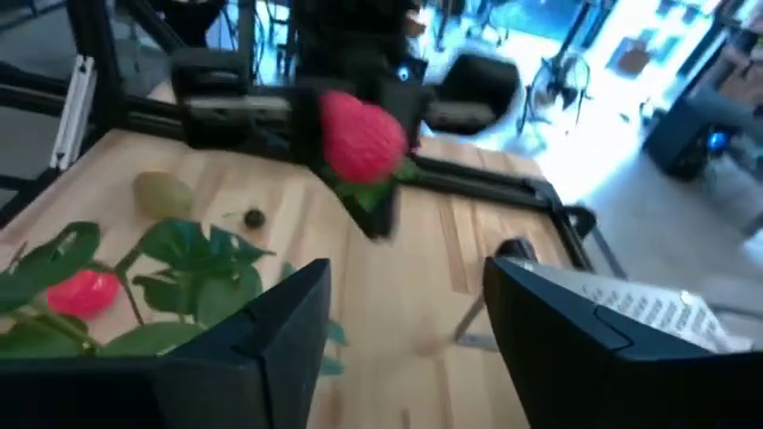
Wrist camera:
range to the strawberry @ (361, 136) from gripper tips:
7 cm
